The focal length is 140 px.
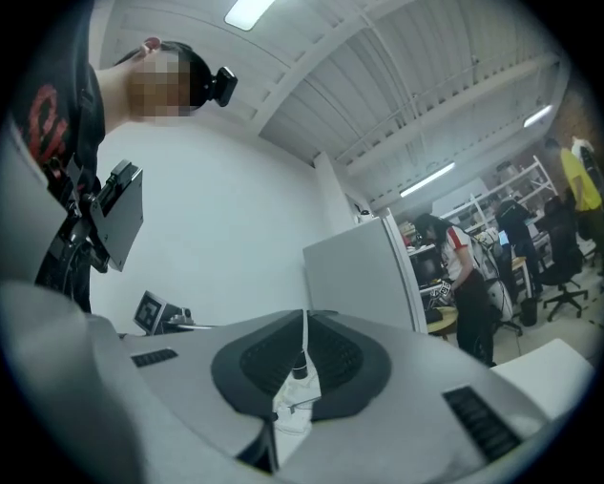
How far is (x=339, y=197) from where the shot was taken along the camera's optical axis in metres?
1.512

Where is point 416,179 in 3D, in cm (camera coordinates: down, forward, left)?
(-139.6, 259.3, -259.1)

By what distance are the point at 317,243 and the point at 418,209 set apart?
11.464 feet

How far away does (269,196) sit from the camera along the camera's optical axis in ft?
3.488

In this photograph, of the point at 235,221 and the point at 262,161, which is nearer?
the point at 235,221

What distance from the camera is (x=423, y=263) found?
2213 mm

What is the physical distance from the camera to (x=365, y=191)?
284.6 cm

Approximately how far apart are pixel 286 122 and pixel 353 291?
1.782 metres

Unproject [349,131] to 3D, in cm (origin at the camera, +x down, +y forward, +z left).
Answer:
(-142.1, 152.4, -61.0)

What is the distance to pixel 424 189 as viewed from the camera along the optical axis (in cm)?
262.0

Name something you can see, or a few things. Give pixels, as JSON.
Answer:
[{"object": "black bottle", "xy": [298, 365]}]

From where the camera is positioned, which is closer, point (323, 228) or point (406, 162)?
point (323, 228)

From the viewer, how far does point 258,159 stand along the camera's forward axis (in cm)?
113.2

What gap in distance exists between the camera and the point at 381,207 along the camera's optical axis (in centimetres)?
325.8

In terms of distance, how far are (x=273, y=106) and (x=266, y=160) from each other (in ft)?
1.738

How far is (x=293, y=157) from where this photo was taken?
5.137 ft

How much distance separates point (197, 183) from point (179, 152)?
285mm

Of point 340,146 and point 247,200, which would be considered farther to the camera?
point 340,146
